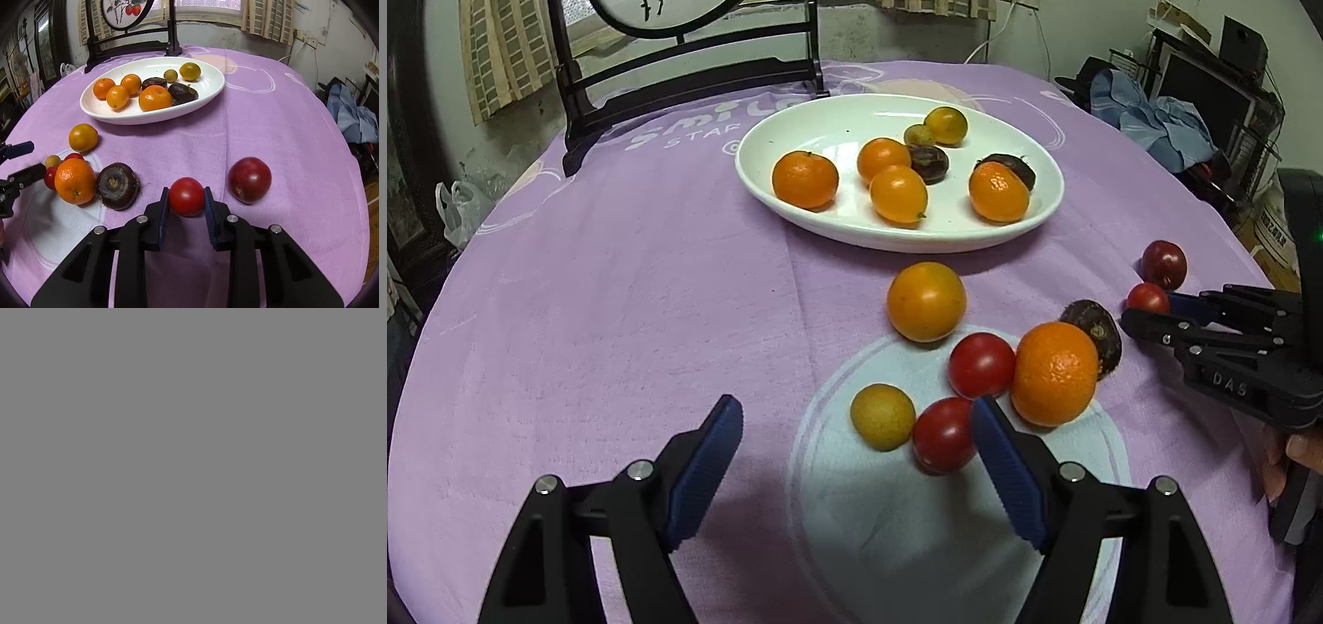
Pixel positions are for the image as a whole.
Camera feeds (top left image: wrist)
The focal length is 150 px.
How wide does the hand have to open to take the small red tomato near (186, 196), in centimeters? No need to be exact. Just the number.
3
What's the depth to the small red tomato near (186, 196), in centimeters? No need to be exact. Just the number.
10
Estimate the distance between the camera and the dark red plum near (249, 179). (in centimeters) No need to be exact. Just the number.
10
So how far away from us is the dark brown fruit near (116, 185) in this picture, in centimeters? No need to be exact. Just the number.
11
